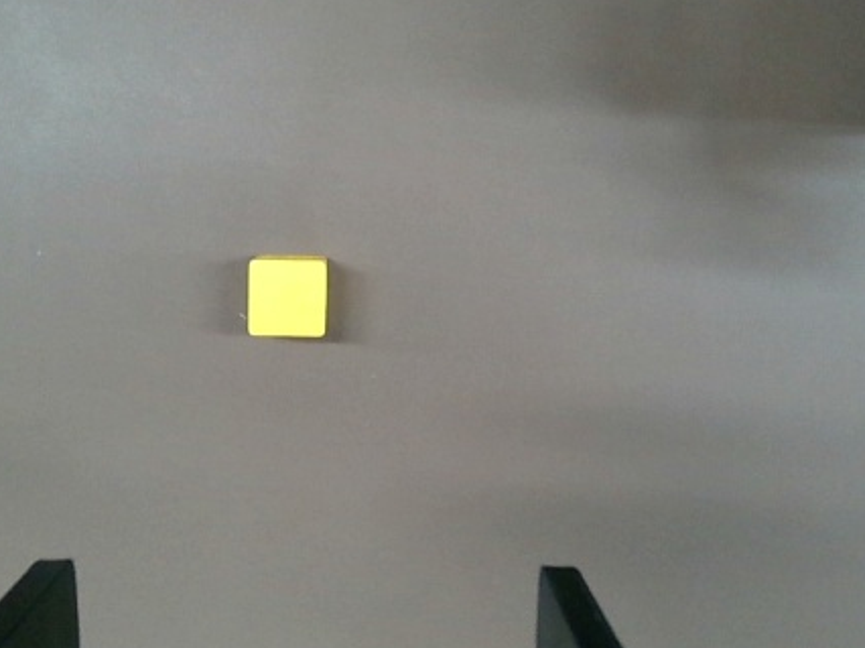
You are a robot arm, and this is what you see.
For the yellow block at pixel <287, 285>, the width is 0.049 m.
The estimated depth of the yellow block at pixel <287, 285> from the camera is 0.499 m.
